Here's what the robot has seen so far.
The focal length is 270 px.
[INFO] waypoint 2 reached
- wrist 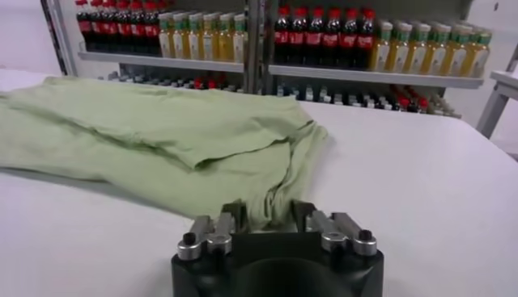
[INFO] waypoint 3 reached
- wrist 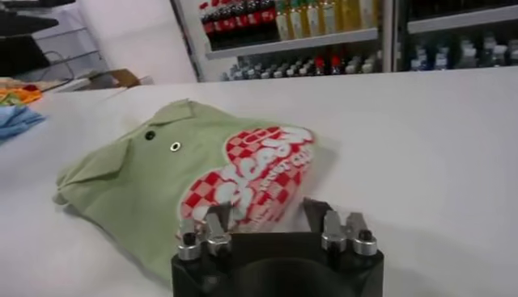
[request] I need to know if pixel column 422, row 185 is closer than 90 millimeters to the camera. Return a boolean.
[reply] False
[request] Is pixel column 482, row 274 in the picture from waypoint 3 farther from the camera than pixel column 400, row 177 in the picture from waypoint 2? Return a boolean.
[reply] False
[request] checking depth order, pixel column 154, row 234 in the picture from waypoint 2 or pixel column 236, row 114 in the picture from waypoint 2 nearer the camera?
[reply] pixel column 154, row 234 in the picture from waypoint 2
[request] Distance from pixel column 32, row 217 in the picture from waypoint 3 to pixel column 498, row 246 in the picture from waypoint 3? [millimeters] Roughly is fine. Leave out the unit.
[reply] 455
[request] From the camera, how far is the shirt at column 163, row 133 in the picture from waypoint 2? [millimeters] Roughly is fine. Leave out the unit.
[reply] 342
